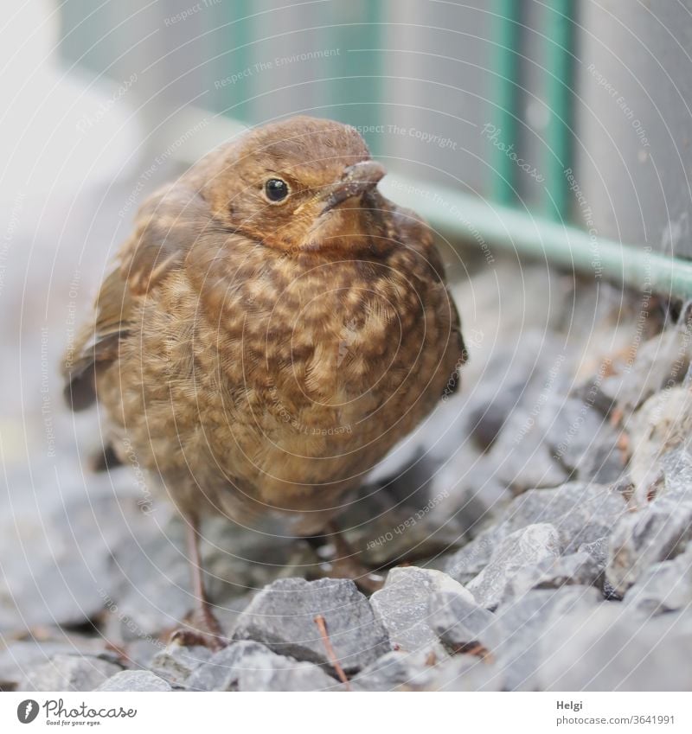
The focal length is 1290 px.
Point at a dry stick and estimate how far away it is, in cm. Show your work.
Position in the image: (330, 650)
Opposite edges: (317, 615), (348, 690)
Apparent span = sqrt((348 - 317)**2 + (690 - 615)**2) = 81 px
Real span ~ 2.1 cm
Distance = focal length * real span / apparent span = 1290 * 2.1 / 81 = 33.4 cm
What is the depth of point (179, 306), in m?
0.34
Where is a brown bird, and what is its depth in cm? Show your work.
Position in the image: (267, 333)
Opposite edges: (207, 640), (354, 130)
Apparent span = sqrt((354 - 207)**2 + (640 - 130)**2) = 531 px
Real span ~ 14.1 cm
Distance = focal length * real span / apparent span = 1290 * 14.1 / 531 = 34.3 cm
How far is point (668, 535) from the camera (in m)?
0.33
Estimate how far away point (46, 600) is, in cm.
36.8
